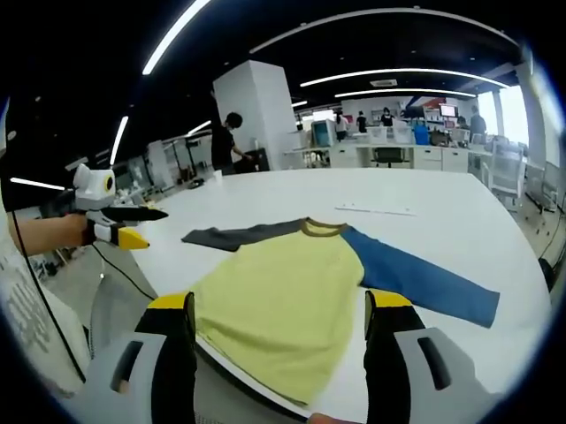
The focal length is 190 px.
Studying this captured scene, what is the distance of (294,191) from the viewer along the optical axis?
35.49 inches

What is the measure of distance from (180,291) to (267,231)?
0.307 m

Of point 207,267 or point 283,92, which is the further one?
point 283,92

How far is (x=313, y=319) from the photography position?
267mm

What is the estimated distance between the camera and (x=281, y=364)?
20.0cm

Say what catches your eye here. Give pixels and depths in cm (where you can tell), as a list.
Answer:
- shirt (274,300): 32.4 cm
- table (442,221)

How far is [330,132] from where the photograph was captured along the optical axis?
227.1cm

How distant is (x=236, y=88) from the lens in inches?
109.27

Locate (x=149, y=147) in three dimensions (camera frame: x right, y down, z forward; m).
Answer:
(-4.444, -2.214, 4.998)

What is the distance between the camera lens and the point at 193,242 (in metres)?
0.619

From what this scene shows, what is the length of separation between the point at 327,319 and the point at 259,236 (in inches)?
13.53

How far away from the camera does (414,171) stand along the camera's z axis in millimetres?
829

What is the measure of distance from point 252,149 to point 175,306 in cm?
333.3

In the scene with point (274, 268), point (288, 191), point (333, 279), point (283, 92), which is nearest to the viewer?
point (333, 279)

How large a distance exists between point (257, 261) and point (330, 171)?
85.9 centimetres

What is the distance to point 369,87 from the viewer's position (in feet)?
16.338

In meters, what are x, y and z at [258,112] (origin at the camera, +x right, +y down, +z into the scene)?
(-0.340, -1.668, 2.795)

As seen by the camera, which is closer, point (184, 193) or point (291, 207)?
point (291, 207)
